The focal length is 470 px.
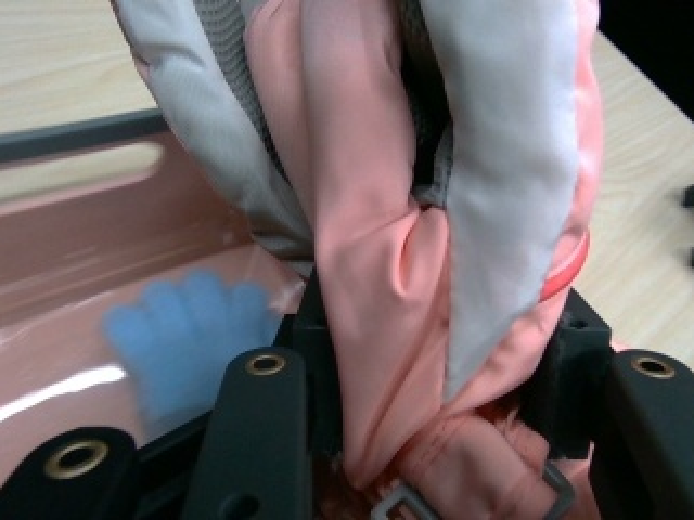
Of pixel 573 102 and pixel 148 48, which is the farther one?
pixel 148 48

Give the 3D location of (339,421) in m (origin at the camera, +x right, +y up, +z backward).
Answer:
(-0.001, -0.028, -0.081)

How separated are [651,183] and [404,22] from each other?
1.603 ft

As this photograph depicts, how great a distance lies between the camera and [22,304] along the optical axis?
0.778ft

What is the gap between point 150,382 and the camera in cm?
23.6

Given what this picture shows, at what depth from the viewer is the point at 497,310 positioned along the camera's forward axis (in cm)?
6.9

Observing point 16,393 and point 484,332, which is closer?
point 484,332

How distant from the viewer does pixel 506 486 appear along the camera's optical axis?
0.069 meters

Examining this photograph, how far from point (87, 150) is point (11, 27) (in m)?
0.202

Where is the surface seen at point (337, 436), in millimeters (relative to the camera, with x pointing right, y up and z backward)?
(-2, -31, -82)

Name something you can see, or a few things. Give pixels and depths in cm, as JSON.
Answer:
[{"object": "small blue glove", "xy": [189, 334], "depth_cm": 25.0}, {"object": "bin", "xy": [46, 228], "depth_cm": 22.0}]

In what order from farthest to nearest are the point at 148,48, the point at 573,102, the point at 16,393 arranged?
the point at 16,393 > the point at 148,48 > the point at 573,102

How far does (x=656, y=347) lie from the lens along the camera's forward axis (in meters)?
0.342

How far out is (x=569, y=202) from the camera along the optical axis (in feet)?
0.214

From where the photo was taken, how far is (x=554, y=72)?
0.192ft

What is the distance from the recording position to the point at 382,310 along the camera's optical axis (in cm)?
7.2

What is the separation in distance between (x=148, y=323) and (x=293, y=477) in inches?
8.58

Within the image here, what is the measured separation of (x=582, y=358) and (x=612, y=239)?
371mm
